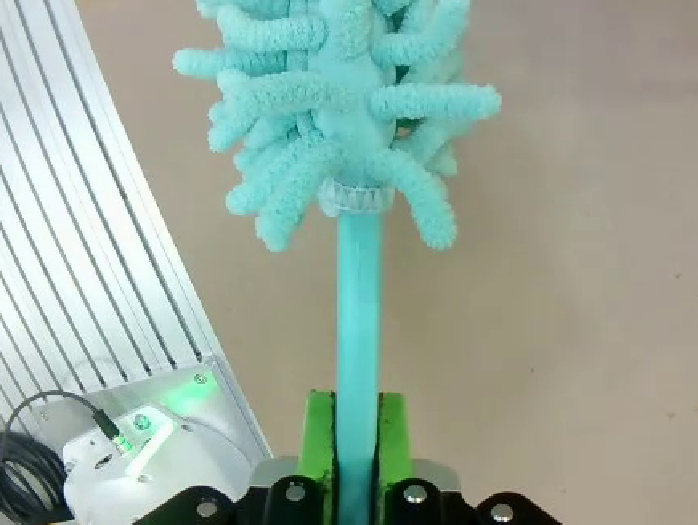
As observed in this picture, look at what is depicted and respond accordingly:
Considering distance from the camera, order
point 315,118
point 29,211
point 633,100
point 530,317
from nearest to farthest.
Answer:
1. point 315,118
2. point 633,100
3. point 530,317
4. point 29,211

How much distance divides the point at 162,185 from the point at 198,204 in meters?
0.03

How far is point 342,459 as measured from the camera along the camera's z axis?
0.430 feet

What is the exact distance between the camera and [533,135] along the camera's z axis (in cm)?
27.6

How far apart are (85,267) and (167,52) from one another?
275mm

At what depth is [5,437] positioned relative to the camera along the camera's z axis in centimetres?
60.4

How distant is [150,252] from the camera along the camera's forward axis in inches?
18.93

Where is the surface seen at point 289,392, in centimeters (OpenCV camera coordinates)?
(-3.7, 8.1, 35.9)

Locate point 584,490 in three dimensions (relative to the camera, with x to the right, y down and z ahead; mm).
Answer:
(154, 147, 341)

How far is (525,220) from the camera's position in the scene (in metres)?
0.29

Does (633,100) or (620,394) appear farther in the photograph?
(620,394)

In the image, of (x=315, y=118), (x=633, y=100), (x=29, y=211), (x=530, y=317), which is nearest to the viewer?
(x=315, y=118)

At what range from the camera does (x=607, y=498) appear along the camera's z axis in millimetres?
340

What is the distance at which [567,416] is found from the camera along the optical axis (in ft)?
1.07

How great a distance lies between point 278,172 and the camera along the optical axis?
12.4 centimetres

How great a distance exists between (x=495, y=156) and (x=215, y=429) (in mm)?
389

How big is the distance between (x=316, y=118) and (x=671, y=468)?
0.34 meters

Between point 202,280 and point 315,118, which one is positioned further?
point 202,280

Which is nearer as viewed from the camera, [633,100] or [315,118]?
[315,118]

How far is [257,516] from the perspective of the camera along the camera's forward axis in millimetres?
104

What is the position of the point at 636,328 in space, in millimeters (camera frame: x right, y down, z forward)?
(160, 36, 298)

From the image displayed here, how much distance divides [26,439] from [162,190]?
477 millimetres
